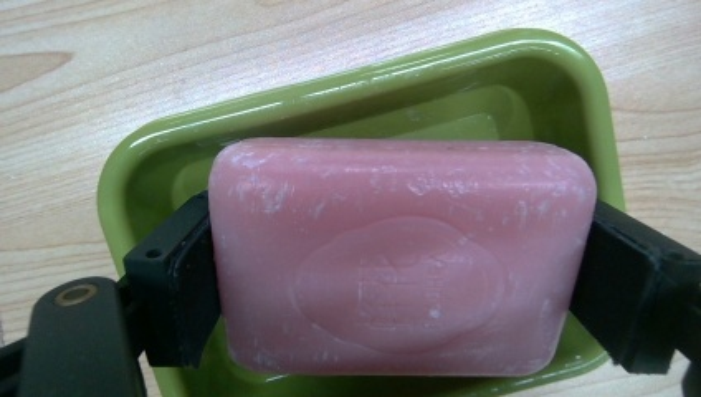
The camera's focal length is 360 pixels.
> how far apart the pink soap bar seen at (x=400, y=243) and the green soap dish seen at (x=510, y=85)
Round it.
The distance is about 6 cm.
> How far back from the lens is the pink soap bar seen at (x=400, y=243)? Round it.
About 7 cm.
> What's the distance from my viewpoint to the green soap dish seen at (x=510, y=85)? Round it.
It's roughly 10 cm from the lens.
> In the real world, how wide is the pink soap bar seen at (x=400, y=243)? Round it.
5 cm wide.
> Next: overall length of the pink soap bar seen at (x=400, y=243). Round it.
That's around 8 cm.
